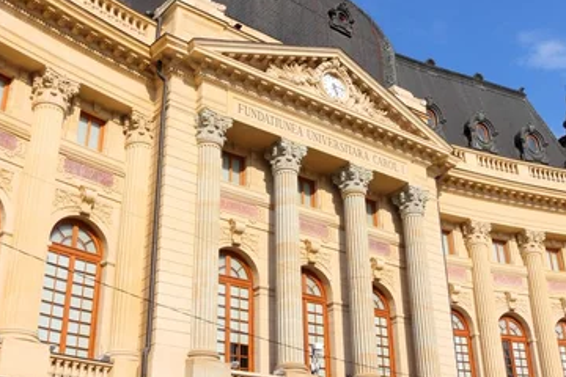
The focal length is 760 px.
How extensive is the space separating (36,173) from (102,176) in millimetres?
2408

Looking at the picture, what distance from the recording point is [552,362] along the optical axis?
93.5ft

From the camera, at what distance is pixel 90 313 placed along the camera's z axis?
19.7m

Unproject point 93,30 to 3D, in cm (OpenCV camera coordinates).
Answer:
(-516, -432, 2108)

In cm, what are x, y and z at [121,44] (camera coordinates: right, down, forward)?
(-452, -405, 2167)

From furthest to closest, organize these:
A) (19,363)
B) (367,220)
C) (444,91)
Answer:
(444,91)
(367,220)
(19,363)

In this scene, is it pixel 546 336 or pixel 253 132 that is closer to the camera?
pixel 253 132

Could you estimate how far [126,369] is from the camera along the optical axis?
18851 millimetres

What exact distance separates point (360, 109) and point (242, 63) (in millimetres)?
4941

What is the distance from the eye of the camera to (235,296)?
72.1ft

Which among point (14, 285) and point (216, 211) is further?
point (216, 211)

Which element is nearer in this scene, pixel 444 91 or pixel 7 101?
pixel 7 101

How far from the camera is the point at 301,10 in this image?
91.2 feet

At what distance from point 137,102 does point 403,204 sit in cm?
994

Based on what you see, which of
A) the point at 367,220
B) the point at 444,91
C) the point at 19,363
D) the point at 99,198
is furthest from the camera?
the point at 444,91

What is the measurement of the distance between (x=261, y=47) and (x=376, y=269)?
8.27 m

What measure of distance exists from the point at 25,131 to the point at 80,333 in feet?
17.5

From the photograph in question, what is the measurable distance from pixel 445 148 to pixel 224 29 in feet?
31.0

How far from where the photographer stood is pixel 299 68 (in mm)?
24525

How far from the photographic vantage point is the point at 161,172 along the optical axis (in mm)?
20961

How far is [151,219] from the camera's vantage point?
20776mm

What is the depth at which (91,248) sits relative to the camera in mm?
20413

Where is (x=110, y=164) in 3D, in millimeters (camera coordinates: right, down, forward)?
(-4764, -679, 21405)
